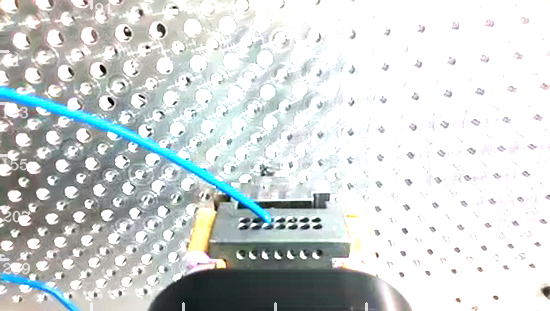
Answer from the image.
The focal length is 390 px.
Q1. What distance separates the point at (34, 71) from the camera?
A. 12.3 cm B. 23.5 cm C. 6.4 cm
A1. B. 23.5 cm

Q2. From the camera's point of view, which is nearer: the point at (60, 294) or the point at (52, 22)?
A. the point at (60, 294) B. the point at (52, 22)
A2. B. the point at (52, 22)

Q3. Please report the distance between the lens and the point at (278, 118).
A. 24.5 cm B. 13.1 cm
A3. A. 24.5 cm

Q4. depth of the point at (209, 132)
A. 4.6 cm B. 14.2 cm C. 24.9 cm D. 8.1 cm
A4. C. 24.9 cm

